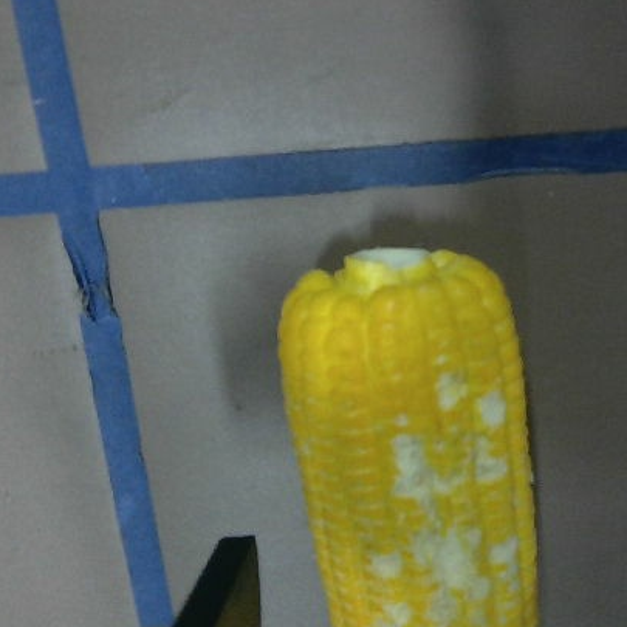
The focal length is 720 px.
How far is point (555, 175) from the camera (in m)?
0.17
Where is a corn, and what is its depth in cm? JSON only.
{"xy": [401, 358], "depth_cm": 13.3}
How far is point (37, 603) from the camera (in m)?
0.20
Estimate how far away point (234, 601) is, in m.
0.13
